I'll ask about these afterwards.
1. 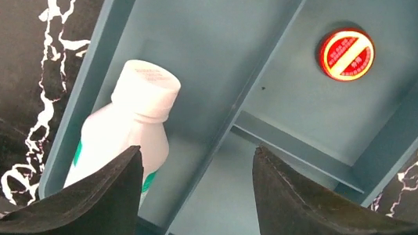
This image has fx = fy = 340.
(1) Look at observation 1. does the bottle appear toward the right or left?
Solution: left
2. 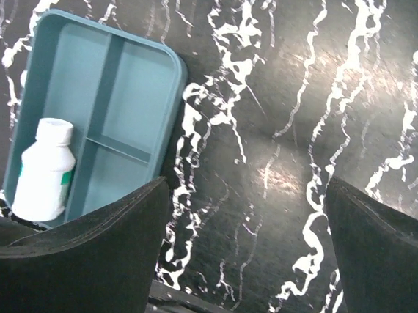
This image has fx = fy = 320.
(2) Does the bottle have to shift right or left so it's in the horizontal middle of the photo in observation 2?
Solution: right
